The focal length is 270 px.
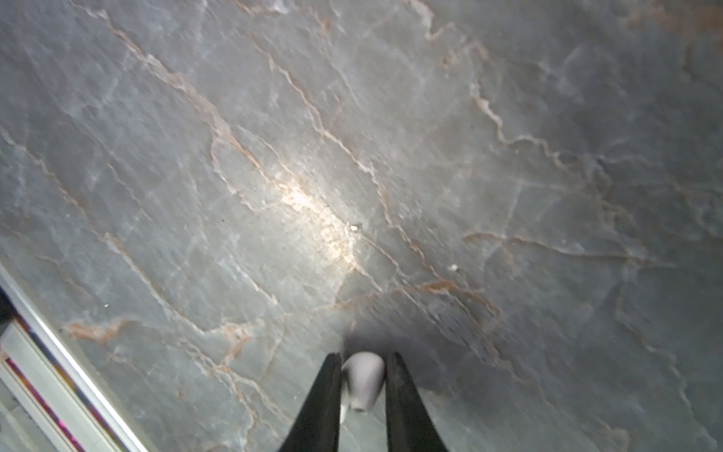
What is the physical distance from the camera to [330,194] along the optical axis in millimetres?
90

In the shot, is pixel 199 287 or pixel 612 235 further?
pixel 199 287

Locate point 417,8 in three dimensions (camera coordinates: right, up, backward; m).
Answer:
(0.015, 0.056, -0.073)

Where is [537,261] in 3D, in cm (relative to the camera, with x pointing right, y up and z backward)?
(5.1, -0.9, -8.0)

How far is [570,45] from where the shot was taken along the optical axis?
68 mm

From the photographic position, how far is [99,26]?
0.095 meters

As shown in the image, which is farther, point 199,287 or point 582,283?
point 199,287

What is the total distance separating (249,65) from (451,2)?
2.48 inches

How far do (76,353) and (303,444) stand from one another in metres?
0.147

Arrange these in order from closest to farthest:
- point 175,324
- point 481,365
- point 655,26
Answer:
point 655,26 → point 481,365 → point 175,324

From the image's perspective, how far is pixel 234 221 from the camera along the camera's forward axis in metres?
0.100

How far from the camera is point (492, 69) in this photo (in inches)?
2.85

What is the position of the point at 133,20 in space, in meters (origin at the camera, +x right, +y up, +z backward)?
(-0.080, 0.067, -0.092)

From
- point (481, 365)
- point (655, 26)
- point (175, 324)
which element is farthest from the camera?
point (175, 324)

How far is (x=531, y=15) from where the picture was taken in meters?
0.068

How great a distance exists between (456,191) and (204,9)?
3.84 inches

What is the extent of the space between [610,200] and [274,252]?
0.336ft

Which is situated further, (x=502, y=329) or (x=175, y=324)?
(x=175, y=324)

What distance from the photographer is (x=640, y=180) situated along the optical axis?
0.232 ft

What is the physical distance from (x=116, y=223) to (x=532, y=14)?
0.160m

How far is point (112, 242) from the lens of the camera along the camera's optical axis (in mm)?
115

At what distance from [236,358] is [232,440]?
0.129 ft

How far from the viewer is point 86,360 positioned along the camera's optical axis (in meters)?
0.134
